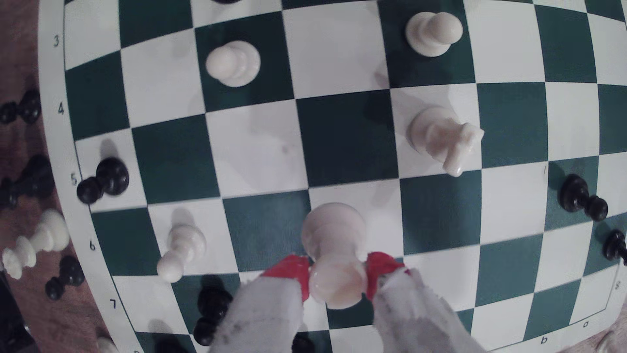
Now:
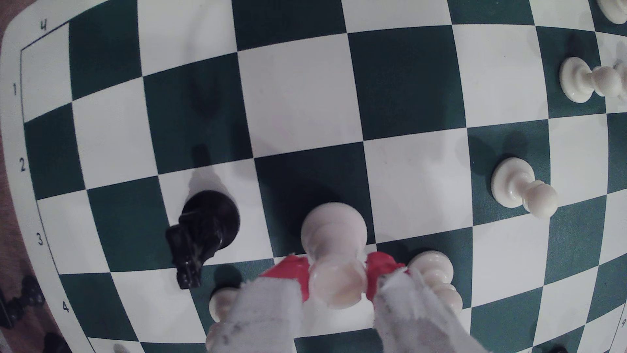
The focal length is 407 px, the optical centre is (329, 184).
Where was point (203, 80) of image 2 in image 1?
out of view
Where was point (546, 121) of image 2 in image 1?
out of view
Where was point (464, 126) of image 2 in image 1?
out of view
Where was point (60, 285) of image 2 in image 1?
[63, 82]
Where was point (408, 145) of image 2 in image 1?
out of view
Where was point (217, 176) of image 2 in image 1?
out of view
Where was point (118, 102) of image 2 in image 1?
out of view
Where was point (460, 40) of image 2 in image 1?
out of view
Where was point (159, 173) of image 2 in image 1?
out of view
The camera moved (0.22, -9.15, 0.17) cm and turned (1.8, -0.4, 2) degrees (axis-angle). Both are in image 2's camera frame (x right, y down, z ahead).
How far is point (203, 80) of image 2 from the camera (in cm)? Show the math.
Match in image 1: out of view, so can't triangulate
Depth ≈ 12.9 cm
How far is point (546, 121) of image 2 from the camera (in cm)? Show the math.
Match in image 1: out of view, so can't triangulate
Depth ≈ 13.4 cm
